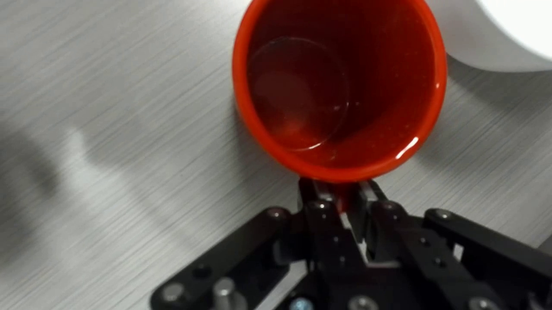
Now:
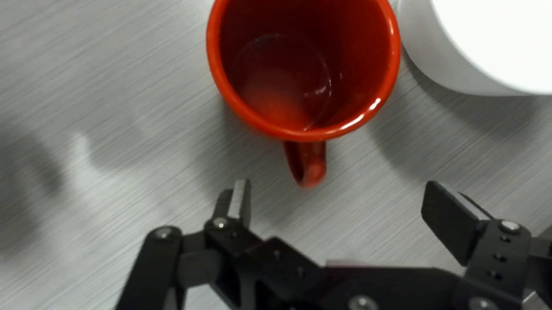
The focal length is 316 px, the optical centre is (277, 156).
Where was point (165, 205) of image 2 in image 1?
[171, 203]
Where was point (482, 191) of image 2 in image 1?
[506, 176]
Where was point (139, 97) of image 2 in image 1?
[139, 86]
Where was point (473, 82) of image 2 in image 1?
[506, 56]
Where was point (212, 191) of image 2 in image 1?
[222, 186]
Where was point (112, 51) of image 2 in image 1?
[106, 37]
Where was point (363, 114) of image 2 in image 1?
moved
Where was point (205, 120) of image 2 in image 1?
[211, 109]
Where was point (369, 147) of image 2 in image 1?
hidden
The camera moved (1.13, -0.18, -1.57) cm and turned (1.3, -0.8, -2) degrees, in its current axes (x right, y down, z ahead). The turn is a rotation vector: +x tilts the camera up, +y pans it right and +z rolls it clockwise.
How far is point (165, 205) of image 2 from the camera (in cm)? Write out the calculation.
In image 1: (171, 203)
Lens distortion: small
Without the rotation = (171, 203) rotated by (-1.3, 0.8, 2) degrees = (174, 206)
Disparity in x = 174 - 165 = 9 px, too small to triangulate
Depth ≈ 21.4 cm
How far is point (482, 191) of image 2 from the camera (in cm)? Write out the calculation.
In image 1: (506, 176)
Lens distortion: small
Without the rotation = (506, 176) rotated by (-1.3, 0.8, 2) degrees = (512, 192)
Disparity in x = 512 - 482 = 30 px
Pixels from centre = 512 - 277 = 235 px
Depth = (focal length · move right - pixels from centre · move ahead) / disparity = (316 · 1.13 - 235 · (-1.57)) / 30 = (357.08 - (-368.95)) / 30 = 726.03 / 30 = 24.2 cm
